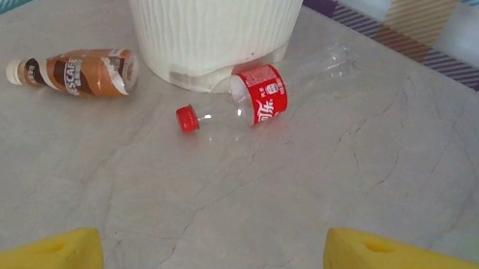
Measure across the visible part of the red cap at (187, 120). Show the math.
Real size ≈ 2.8 cm
Opposite edges: (183, 107), (191, 130)
Size in the image = √((191 - 183)² + (130 - 107)²) = 24 px
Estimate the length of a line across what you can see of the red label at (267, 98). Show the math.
Real size ≈ 6.2 cm
Opposite edges: (257, 68), (273, 116)
Size in the image = √((273 - 257)² + (116 - 68)²) = 51 px
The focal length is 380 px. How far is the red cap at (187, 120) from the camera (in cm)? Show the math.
Distance from the camera = focal length × real size / size in the image = 380 × 2.8 / 24 = 44.3 cm
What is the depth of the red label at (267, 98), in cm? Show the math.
Distance from the camera = focal length × real size / size in the image = 380 × 6.2 / 51 = 46.2 cm
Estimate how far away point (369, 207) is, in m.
0.408
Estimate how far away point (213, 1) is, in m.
0.391
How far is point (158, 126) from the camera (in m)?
0.467
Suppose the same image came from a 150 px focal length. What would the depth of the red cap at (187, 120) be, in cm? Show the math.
Distance from the camera = focal length × real size / size in the image = 150 × 2.8 / 24 = 17.5 cm
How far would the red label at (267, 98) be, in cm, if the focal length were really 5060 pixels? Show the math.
Distance from the camera = focal length × real size / size in the image = 5060 × 6.2 / 51 = 615.1 cm
